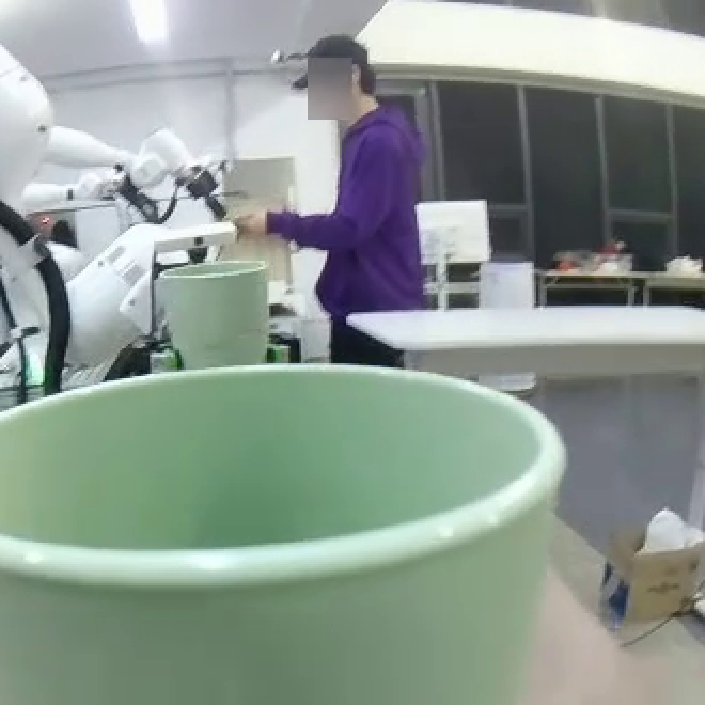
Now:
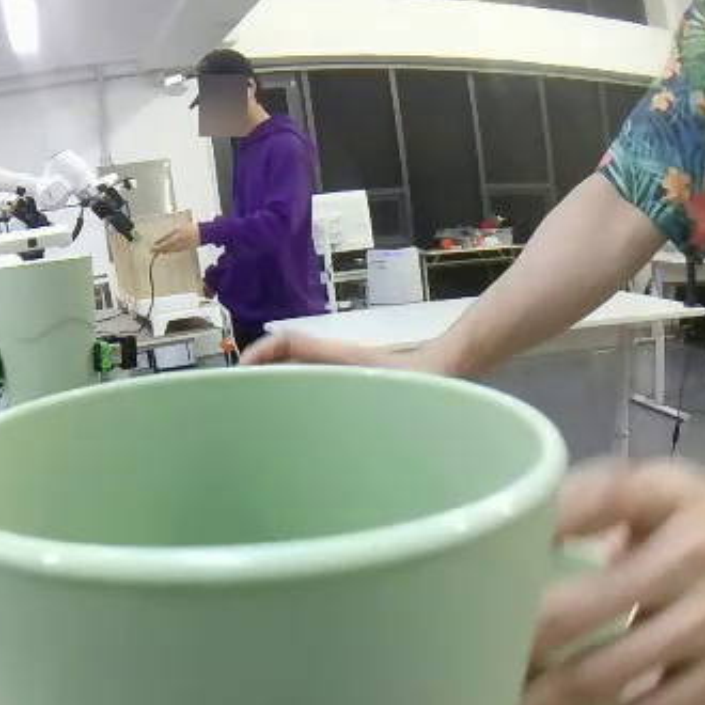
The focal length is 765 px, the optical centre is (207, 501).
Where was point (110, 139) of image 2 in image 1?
[237, 134]
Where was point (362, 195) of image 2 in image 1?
[480, 207]
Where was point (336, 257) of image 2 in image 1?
[450, 268]
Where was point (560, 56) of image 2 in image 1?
[689, 84]
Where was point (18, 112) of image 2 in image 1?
[144, 99]
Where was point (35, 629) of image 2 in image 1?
on the gripper
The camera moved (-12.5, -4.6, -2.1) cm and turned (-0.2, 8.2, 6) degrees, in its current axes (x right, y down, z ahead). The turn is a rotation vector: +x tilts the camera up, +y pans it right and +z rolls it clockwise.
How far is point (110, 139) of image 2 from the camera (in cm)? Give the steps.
In image 1: (237, 134)
Lens distortion: too large to triangulate
Depth ≈ 563.1 cm
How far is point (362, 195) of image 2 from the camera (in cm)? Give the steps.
In image 1: (480, 207)
Lens distortion: too large to triangulate
Depth ≈ 513.7 cm
